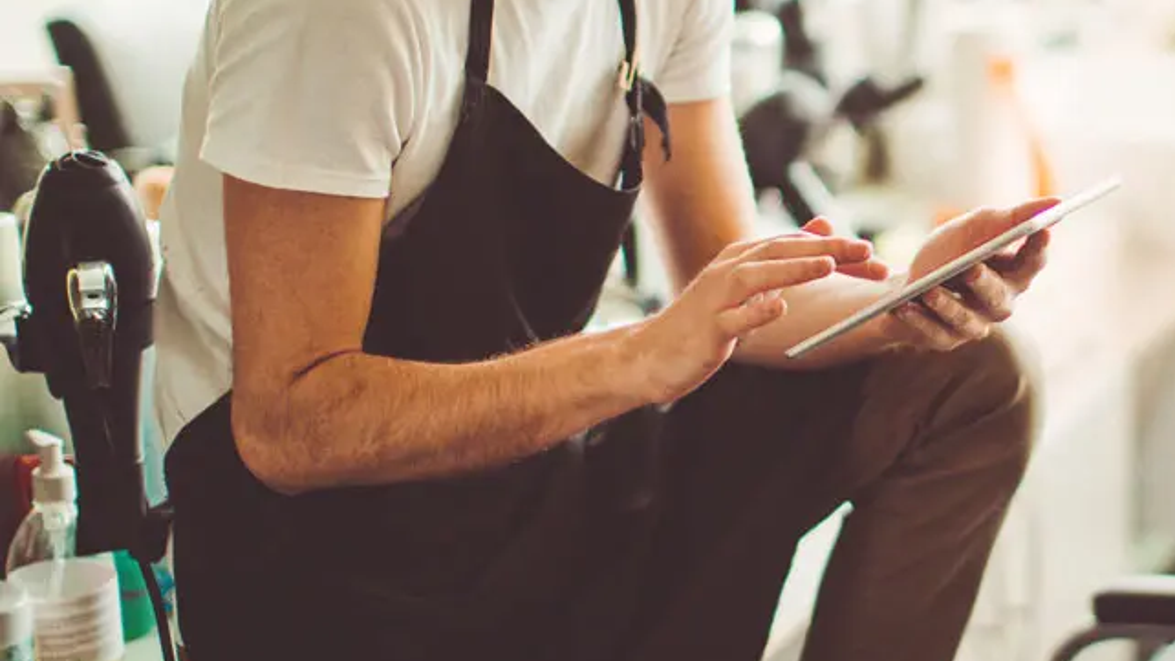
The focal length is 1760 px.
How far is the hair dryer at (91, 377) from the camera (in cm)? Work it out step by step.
Opposite edges: (73, 152), (88, 553)
Real span: about 30.4 cm
Apparent span = sqrt((88 - 73)^2 + (553 - 152)^2) = 401 px
Distance from the camera = focal length * real span / apparent span = 1760 * 30.4 / 401 = 133.4 cm
